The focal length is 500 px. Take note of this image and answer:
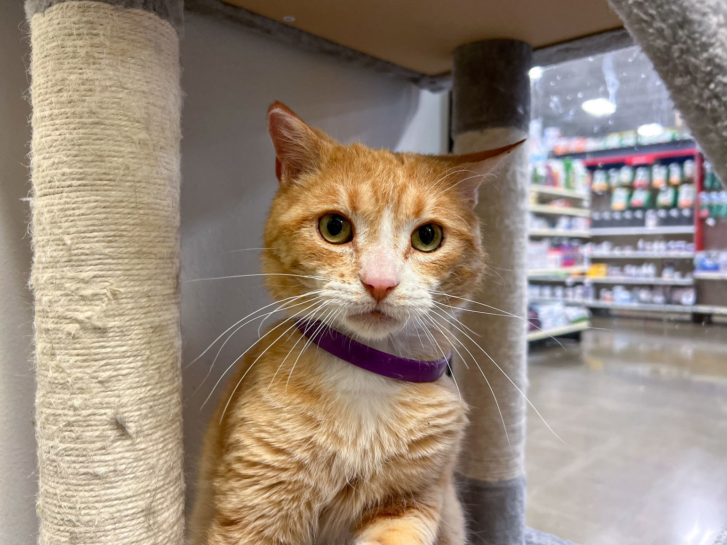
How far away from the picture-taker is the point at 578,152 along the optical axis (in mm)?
5082

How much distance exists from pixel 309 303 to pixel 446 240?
24 cm

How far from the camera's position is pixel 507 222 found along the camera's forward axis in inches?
48.9

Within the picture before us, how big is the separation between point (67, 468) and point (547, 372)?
316cm

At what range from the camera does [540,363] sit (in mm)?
3607

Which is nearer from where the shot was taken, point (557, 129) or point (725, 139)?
point (725, 139)

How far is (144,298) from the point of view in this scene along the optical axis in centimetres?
70

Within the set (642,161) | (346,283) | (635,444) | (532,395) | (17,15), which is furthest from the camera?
(642,161)

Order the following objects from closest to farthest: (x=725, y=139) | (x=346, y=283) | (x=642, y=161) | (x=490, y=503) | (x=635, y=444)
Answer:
(x=725, y=139) → (x=346, y=283) → (x=490, y=503) → (x=635, y=444) → (x=642, y=161)

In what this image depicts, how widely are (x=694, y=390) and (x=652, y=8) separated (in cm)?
303

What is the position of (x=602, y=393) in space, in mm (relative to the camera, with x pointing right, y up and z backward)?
(1374, -695, -2872)

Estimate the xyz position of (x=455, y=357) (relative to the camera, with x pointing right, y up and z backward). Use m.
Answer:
(0.25, -0.23, -1.36)

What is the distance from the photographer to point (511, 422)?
1.30 meters

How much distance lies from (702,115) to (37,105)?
2.60 ft

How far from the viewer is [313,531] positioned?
767 millimetres

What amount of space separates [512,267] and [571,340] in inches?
139

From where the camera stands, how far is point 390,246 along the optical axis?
714 millimetres

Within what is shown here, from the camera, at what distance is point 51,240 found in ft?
2.16

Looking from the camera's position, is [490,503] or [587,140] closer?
[490,503]

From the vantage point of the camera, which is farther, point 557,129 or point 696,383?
point 557,129

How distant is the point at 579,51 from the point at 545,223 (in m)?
3.67

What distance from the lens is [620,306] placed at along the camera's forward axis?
5268mm

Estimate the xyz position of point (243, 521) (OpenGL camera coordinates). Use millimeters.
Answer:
(-171, -353, -705)
